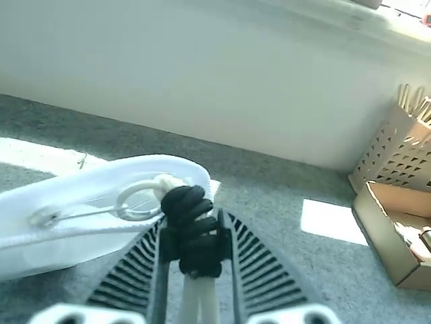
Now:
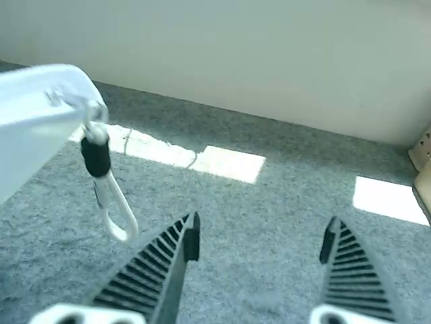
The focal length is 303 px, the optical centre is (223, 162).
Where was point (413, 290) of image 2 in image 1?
[353, 303]
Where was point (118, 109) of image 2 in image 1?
[72, 133]
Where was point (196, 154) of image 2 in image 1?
hidden
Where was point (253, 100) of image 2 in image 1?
[209, 128]
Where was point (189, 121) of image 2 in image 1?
[146, 147]
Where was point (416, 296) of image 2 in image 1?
[356, 308]
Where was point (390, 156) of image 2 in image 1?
[333, 180]
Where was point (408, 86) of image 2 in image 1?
[345, 118]
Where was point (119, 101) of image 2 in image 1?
[74, 126]
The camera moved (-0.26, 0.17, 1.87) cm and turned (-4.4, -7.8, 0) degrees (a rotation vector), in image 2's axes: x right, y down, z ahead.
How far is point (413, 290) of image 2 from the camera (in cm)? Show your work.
In image 1: (353, 303)
Lens distortion: small
With the camera's turn undone = (353, 303) rotated by (4.4, 7.8, 0) degrees = (400, 284)
Parallax in x = 400 - 413 = -13 px
Pixels from centre = 400 - 223 = 177 px
Depth = (focal length × move right - pixels from centre × move ahead) / parallax = (303 × (-0.26) - 177 × 1.87) / (-13) = (-78.78 - 330.99) / (-13) = -409.77 / (-13) = 31.5 cm
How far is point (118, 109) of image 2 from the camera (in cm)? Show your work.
In image 1: (72, 133)
Lens distortion: small
With the camera's turn undone = (72, 133) rotated by (4.4, 7.8, 0) degrees = (119, 112)
Parallax in y = 112 - 109 = 3 px, too small to triangulate
Estimated depth ≈ 46.0 cm
